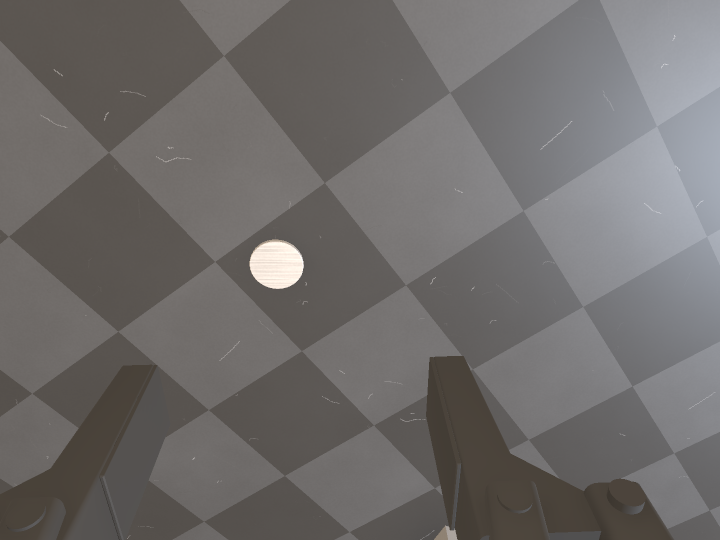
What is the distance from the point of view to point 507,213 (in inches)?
7.94

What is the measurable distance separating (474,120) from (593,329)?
0.10m

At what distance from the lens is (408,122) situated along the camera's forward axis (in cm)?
18.5

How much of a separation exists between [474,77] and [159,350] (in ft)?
0.53

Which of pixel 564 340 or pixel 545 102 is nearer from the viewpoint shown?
pixel 545 102

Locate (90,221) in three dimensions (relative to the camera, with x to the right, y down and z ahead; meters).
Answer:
(-0.097, -0.018, 0.197)

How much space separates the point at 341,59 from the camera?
17.5cm

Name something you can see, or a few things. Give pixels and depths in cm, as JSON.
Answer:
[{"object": "coin", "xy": [276, 264], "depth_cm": 20.6}]

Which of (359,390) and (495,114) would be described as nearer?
(495,114)

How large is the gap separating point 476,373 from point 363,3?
0.15 m

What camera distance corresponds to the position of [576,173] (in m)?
0.20

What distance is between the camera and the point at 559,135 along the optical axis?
18.9 centimetres

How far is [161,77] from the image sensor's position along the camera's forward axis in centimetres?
17.5

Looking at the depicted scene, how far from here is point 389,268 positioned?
0.691ft

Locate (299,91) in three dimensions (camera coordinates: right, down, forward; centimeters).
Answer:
(-2.0, -5.8, 17.9)

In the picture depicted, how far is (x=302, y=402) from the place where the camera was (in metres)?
0.24

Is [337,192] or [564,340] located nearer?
[337,192]

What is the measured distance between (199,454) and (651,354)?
20.7cm
